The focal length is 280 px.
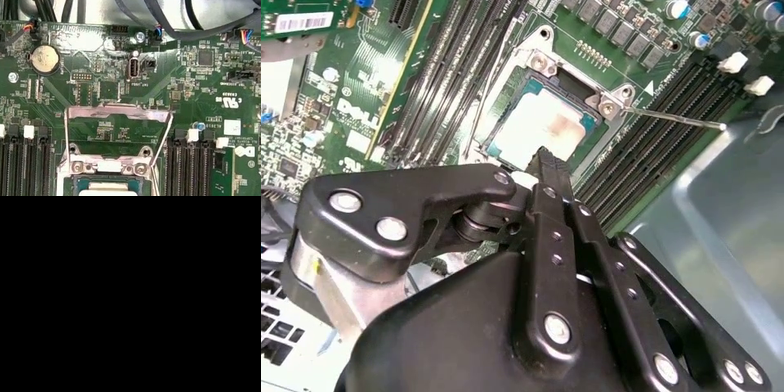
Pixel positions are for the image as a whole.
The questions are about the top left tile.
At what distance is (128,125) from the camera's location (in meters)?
0.211

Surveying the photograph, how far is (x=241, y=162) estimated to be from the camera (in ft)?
0.730

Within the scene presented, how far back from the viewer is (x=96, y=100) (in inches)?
8.26

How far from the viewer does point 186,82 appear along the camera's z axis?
8.77 inches

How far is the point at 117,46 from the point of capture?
0.217 m

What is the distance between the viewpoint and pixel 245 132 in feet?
0.740

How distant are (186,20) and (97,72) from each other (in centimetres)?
8.8

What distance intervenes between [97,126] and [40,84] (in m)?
0.054

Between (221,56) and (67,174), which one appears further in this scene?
(221,56)

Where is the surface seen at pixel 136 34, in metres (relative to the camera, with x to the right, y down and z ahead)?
(0.004, -0.048, 0.219)

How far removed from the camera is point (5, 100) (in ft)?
0.653

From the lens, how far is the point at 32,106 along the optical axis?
0.662 feet

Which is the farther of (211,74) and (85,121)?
(211,74)

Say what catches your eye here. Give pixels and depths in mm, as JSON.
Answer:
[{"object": "socket", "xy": [70, 167], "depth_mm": 196}]

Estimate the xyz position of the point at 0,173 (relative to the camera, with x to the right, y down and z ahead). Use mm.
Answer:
(-94, 54, 189)

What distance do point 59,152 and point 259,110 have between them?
0.515ft

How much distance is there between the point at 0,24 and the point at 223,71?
17.5cm
